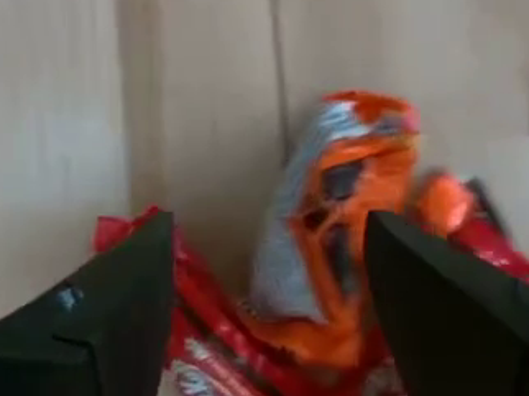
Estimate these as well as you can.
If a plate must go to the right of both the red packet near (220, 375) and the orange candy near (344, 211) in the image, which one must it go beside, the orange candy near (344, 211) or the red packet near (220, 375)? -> The orange candy
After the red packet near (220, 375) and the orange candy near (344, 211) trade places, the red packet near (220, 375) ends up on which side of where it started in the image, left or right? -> Right
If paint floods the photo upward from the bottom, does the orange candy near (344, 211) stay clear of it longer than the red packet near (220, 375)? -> Yes
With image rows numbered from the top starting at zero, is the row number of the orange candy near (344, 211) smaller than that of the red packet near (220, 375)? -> Yes
